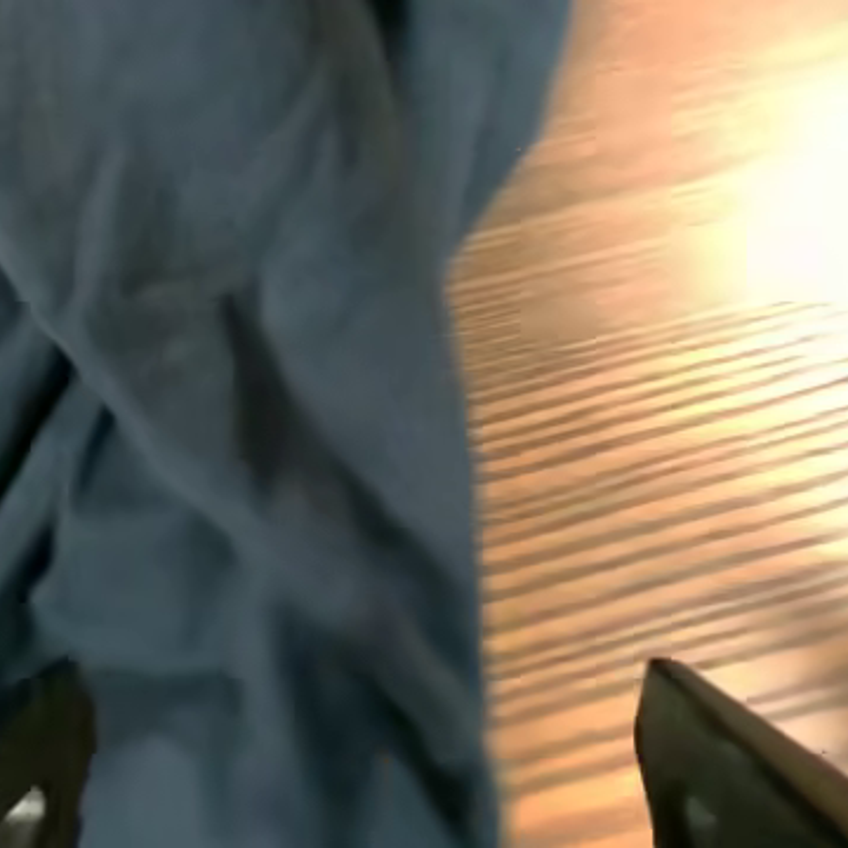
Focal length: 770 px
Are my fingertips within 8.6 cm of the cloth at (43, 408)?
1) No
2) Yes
1
